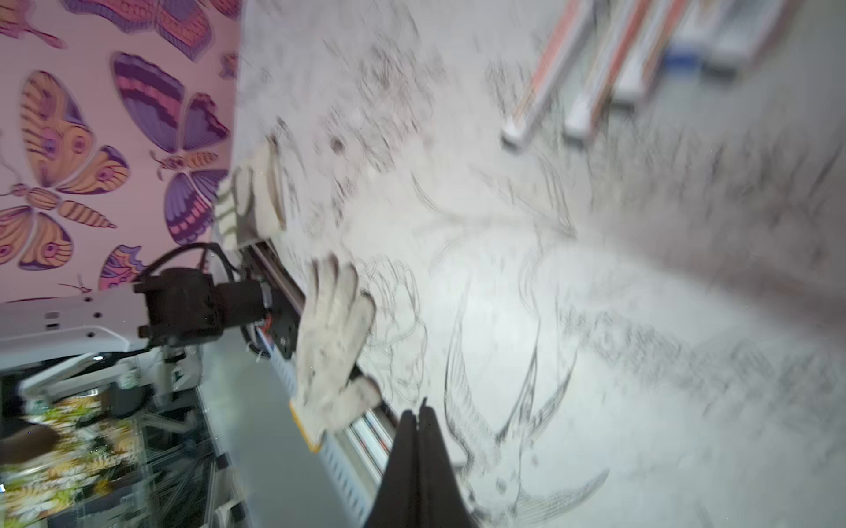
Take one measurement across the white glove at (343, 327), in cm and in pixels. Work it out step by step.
Physical span ≈ 18.2 cm
Edges: (332, 431), (350, 264)
Apparent span = √((350 − 332)² + (431 − 264)²) = 168 px
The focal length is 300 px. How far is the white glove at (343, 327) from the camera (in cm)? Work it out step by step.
Distance from the camera = focal length × physical span ÷ apparent span = 300 × 18.2 ÷ 168 = 32.5 cm
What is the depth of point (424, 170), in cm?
23.9
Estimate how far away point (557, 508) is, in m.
0.186
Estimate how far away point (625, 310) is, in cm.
15.5
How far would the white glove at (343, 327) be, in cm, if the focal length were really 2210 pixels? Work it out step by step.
Distance from the camera = focal length × physical span ÷ apparent span = 2210 × 18.2 ÷ 168 = 239.4 cm
